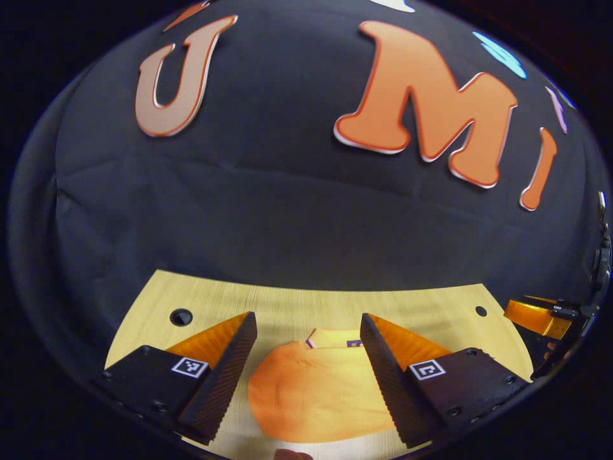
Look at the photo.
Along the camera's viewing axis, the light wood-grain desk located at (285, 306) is 446 millimetres out.
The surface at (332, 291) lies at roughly 506 millimetres from the camera.
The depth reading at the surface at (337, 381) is 272 millimetres.
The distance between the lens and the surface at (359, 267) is 407 millimetres.
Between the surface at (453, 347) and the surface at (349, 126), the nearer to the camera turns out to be the surface at (349, 126).
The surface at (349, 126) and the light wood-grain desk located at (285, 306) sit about 431 millimetres from each other.
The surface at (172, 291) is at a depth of 418 millimetres.
